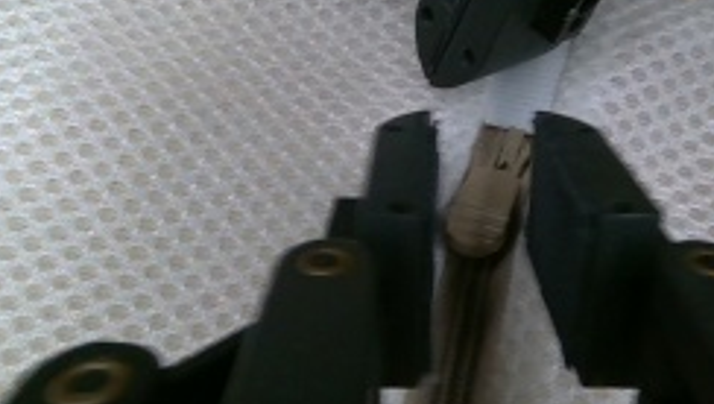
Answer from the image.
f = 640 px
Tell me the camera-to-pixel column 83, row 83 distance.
12.2 cm

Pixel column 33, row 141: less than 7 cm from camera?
no

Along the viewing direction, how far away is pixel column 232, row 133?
11.8 cm

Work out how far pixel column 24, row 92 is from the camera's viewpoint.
12.2 cm

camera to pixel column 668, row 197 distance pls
10.3 cm

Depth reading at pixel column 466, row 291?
10.6 cm

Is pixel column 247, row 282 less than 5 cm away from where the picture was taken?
no

